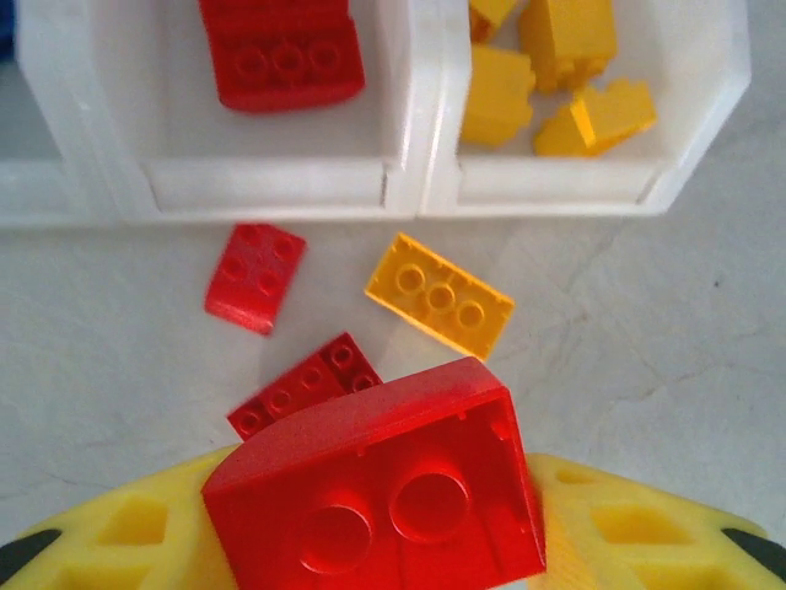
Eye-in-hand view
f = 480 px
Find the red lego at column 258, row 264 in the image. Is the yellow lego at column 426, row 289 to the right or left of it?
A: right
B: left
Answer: A: right
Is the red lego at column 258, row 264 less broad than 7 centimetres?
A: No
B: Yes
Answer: B: Yes
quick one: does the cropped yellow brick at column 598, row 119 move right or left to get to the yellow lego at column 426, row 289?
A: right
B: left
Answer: B: left
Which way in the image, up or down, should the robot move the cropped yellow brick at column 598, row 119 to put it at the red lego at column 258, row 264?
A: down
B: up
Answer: A: down
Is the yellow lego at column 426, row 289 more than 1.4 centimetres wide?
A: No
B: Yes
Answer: B: Yes
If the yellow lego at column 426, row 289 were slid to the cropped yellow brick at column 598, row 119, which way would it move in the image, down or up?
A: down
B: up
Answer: B: up
